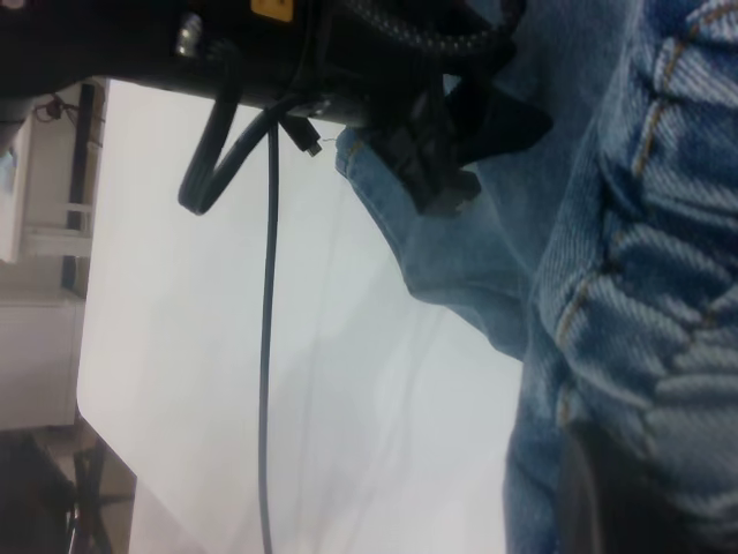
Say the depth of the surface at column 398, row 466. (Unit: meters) 0.423 m.
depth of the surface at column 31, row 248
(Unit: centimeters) 166.2 cm.
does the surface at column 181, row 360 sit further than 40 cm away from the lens Yes.
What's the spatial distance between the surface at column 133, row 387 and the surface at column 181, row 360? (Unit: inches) 4.8 in.
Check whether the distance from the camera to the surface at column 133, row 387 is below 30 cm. No.
